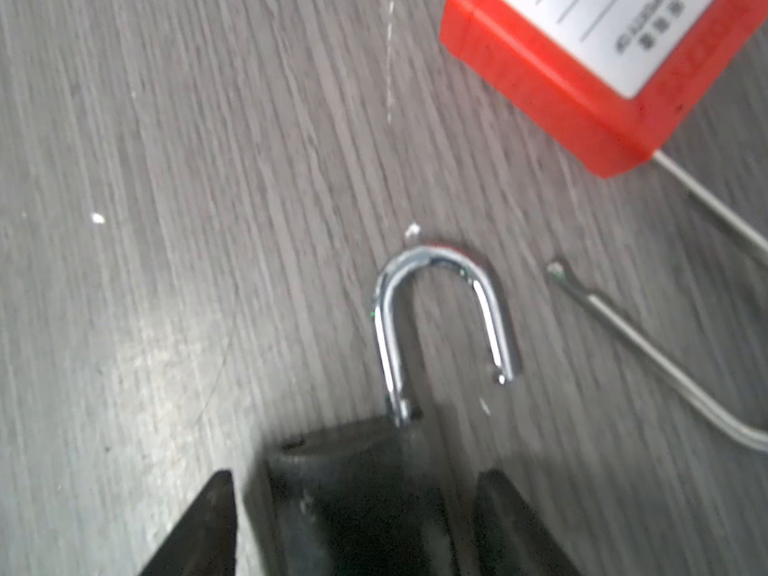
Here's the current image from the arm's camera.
The distance between the camera and the black lock located at <364, 541> comes out to 9 cm.
